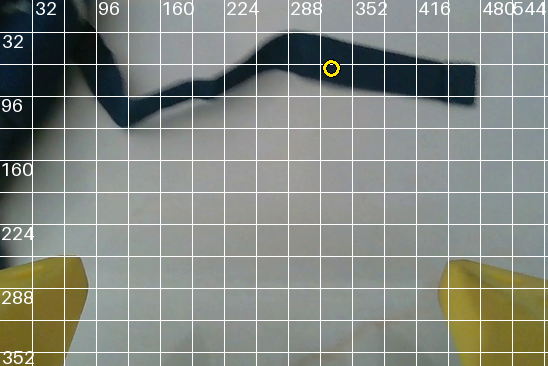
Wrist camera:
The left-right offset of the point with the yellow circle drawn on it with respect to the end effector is 3.9 cm right.
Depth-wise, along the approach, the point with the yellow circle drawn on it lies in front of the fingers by 12.8 cm.
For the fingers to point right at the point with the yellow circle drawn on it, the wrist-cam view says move up.
